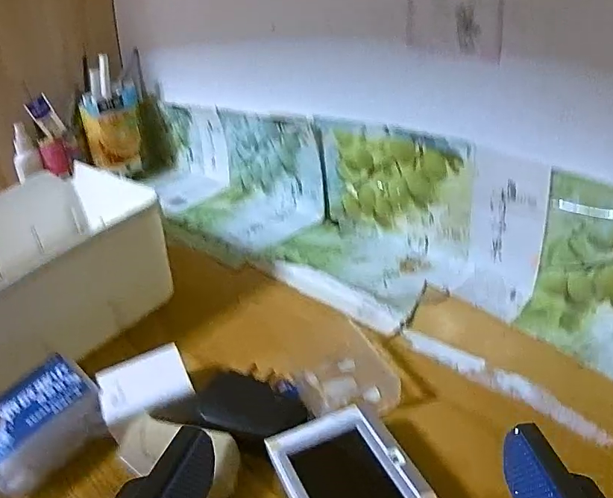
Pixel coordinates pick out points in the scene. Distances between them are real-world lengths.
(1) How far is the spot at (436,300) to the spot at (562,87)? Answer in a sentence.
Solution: The straight-line distance between the spot at (436,300) and the spot at (562,87) is 6.8 inches.
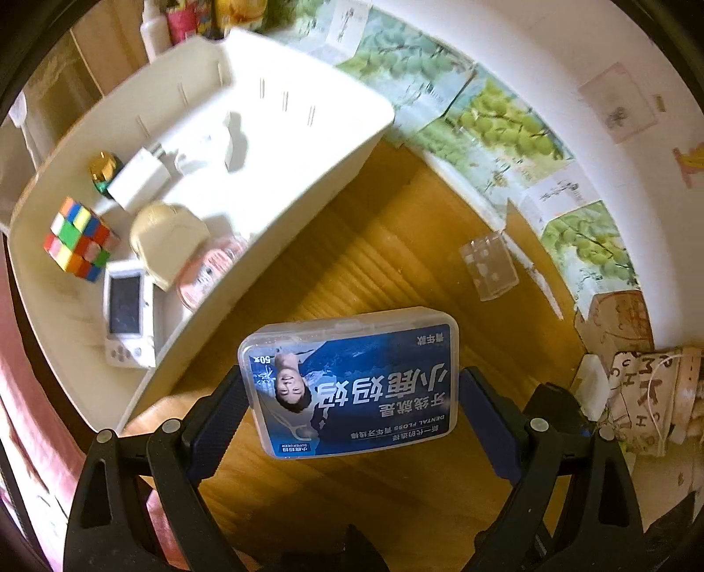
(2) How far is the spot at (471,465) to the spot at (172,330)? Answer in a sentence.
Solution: The straight-line distance between the spot at (471,465) and the spot at (172,330) is 12.8 inches.
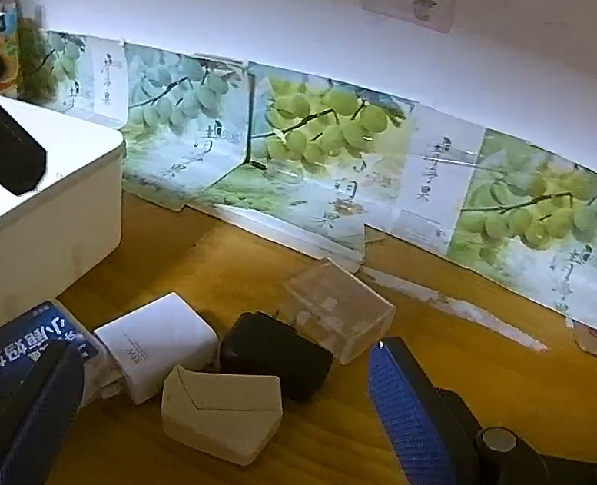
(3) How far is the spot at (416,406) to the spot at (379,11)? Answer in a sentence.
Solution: The straight-line distance between the spot at (416,406) and the spot at (379,11) is 12.8 inches.
